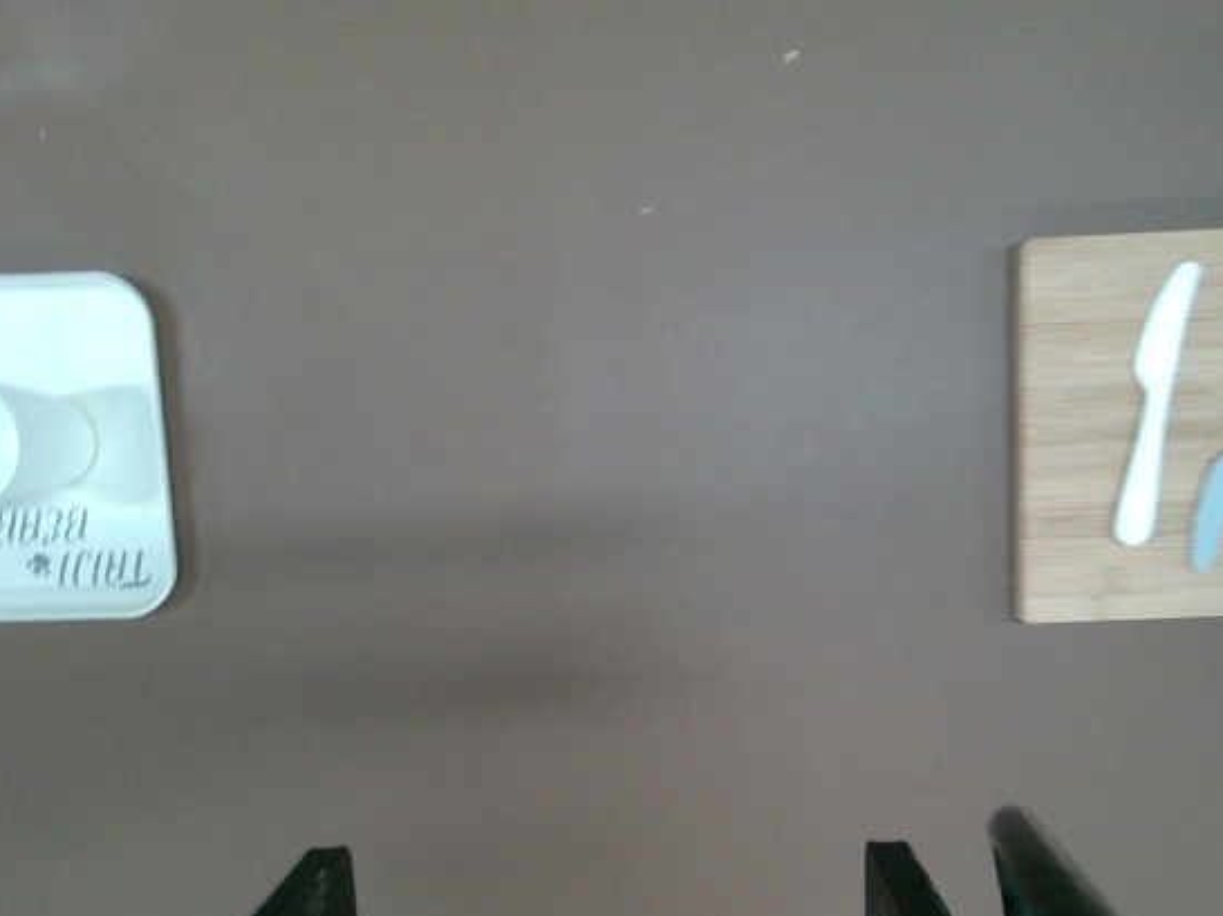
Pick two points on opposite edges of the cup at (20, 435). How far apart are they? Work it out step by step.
True span ≈ 7.0 cm
Edge pixels: (20, 390), (20, 498)
Apparent span = 498 - 390 = 108 px
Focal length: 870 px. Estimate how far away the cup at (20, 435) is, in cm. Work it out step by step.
Distance from the camera = focal length · true span / apparent span = 870 · 7.0 / 108 = 56.4 cm
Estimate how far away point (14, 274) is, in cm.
55.4
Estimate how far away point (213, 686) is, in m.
0.584
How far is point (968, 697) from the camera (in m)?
0.570
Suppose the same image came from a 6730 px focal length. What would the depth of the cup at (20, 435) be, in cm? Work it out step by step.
Distance from the camera = focal length · true span / apparent span = 6730 · 7.0 / 108 = 436.2 cm
